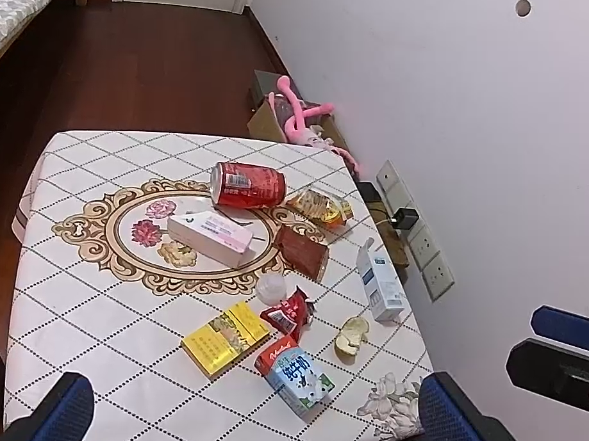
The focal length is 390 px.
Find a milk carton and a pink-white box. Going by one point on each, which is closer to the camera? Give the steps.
Milk carton: pixel (295, 380), depth ≈ 43.0 cm
Pink-white box: pixel (210, 233), depth ≈ 52.2 cm
Comparison: 43.0 < 52.2
Closer to the camera: milk carton
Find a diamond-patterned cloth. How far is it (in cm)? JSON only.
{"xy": [98, 338], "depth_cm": 42.7}
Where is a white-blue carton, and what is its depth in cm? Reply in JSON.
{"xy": [380, 281], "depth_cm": 55.7}
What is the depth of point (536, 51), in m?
0.579
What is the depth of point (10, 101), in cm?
126.1
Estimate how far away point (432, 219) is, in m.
0.937
